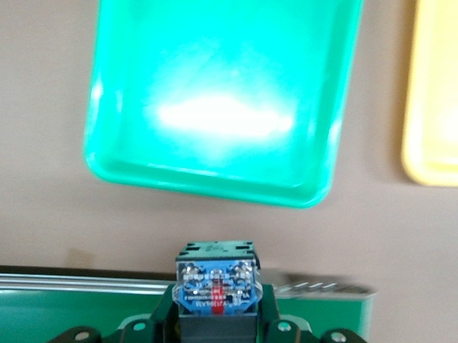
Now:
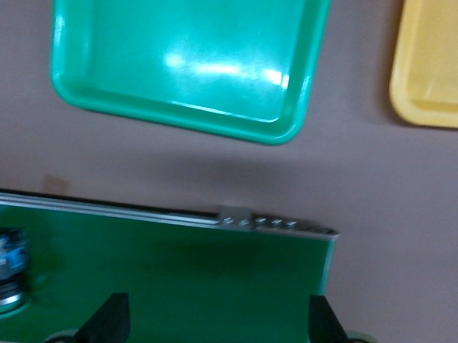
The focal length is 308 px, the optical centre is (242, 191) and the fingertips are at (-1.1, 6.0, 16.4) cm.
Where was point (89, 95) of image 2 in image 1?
[121, 170]
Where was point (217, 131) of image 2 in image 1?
[247, 198]
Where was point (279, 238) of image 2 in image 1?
[318, 302]
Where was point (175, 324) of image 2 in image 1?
out of view
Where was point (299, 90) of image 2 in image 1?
[323, 157]
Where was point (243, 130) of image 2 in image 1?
[271, 196]
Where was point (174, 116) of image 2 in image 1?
[204, 186]
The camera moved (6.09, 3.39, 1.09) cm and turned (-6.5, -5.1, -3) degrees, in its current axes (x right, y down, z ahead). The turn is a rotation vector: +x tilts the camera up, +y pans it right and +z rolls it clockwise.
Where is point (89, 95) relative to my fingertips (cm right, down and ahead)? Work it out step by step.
Match in image 1: (121, 170)
Lens distortion: small
With the camera's turn undone = (121, 170) rotated by (6.5, 5.1, 3) degrees = (152, 130)
Shift in x = 152 - 89 = 63 px
Pixels from centre = 152 - 242 = -90 px
Depth = (focal length × move right - pixels from centre × move ahead) / shift = (308 × 6.09 - (-90) × 1.09) / 63 = (1875.72 - (-98.1)) / 63 = 1973.82 / 63 = 31.3 cm
Right of the camera ≈ -15.7 cm
Down from the camera ≈ -9.9 cm
From the fingertips = (right, down, depth) - fingertips = (-15.7, -9.9, 31.3) - (-1.1, 6.0, 16.4) = (-14.6, -15.9, 14.9) cm
Between the fingers? no
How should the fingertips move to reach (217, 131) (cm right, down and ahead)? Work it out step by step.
Match in image 1: (247, 198)
Lens distortion: small
With the camera's turn undone = (247, 198) rotated by (6.5, 5.1, 3) degrees = (275, 164)
Shift in x = 275 - 217 = 58 px
Pixels from centre = 275 - 242 = 33 px
Depth = (focal length × move right - pixels from centre × move ahead) / shift = (308 × 6.09 - 33 × 1.09) / 58 = (1875.72 - 35.97) / 58 = 1839.75 / 58 = 31.7 cm
Right of the camera = (x - centre x) × depth / focal length = (217 - 242) × 31.7 / 308 = -2.6 cm
Down from the camera = (y - centre y) × depth / focal length = (131 - 191) × 31.7 / 308 = -6.2 cm
From the fingertips = (right, down, depth) - fingertips = (-2.6, -6.2, 31.7) - (-1.1, 6.0, 16.4) = (-1.5, -12.2, 15.3) cm
Between the fingers? no
